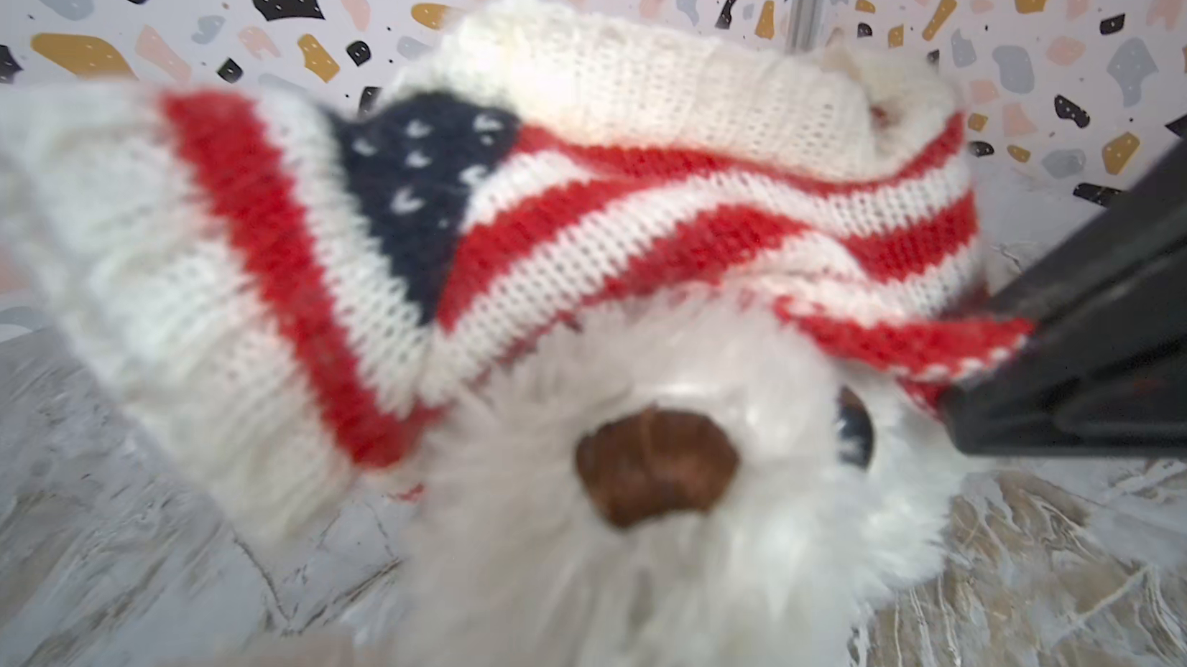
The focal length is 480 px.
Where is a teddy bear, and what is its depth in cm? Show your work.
Pixel: (582, 298)
Edges: (76, 353), (1011, 353)
Size in the image = 1011 - 76 = 935 px
True size: about 11.1 cm
Distance from the camera = focal length * true size / size in the image = 480 * 11.1 / 935 = 5.7 cm
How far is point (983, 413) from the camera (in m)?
0.072
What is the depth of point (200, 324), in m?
0.052
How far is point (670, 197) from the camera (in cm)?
6.5
